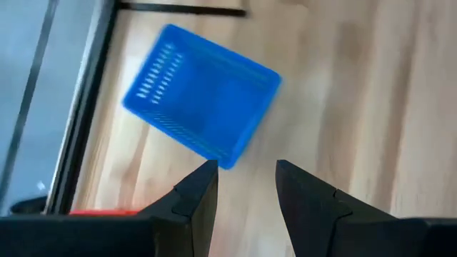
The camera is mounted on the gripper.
Please find the distance between the blue basket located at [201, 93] and the gripper's fingertips. -> 22.1 centimeters.
